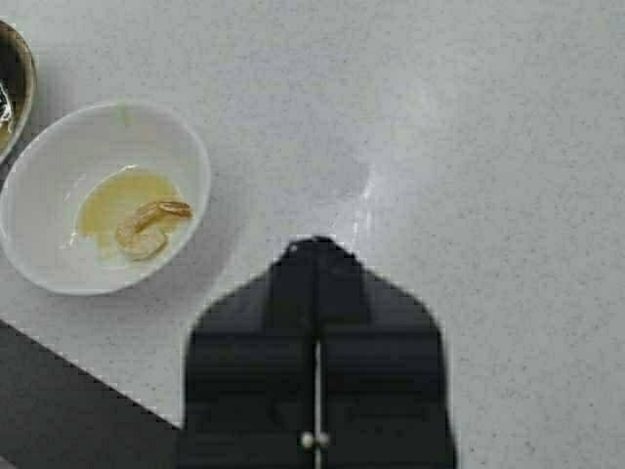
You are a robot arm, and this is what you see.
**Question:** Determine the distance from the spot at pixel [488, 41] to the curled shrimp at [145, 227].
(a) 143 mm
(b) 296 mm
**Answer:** b

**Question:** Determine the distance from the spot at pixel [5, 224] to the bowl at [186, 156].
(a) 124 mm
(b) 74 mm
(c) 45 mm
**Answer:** a

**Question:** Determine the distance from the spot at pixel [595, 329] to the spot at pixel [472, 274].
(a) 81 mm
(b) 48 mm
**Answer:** a

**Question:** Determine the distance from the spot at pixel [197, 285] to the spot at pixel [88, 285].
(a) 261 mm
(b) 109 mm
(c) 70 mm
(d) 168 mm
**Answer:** c

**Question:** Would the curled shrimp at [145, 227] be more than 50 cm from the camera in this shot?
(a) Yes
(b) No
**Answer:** b

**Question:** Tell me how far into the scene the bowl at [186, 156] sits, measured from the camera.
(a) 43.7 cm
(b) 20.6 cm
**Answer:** a

